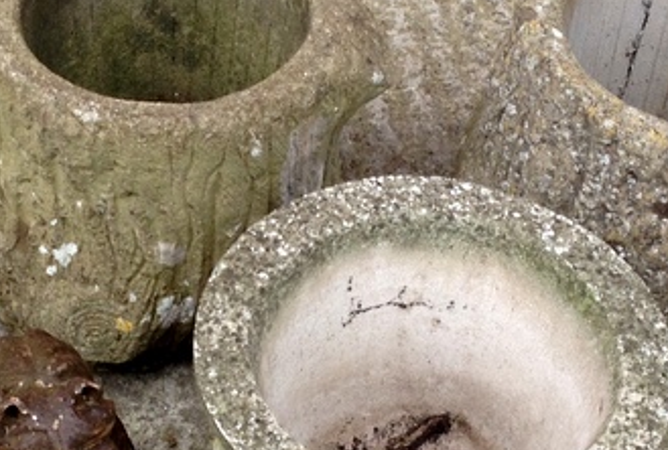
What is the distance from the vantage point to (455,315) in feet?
8.48

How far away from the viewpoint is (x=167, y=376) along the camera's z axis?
2938mm

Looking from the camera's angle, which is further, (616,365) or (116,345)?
(116,345)

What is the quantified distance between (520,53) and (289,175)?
0.48 metres

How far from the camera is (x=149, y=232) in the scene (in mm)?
2620

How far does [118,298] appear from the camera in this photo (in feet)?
8.95

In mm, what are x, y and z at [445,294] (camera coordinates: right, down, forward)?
(196, 123, 2560)

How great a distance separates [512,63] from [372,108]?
0.81 m

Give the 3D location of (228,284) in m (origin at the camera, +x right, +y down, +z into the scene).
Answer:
(-0.17, 0.10, 2.32)

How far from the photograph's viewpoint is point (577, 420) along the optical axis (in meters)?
2.44

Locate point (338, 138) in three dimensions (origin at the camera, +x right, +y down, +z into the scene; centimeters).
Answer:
(1, -16, 279)

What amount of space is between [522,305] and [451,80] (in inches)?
47.9

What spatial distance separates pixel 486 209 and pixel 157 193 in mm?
577

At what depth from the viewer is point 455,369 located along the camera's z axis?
2.71m

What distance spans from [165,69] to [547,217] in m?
1.05

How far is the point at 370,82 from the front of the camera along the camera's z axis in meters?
2.72

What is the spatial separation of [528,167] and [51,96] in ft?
2.89

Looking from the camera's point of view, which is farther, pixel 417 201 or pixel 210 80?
pixel 210 80

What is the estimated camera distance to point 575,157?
2.62 m

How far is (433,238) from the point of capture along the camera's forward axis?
247cm
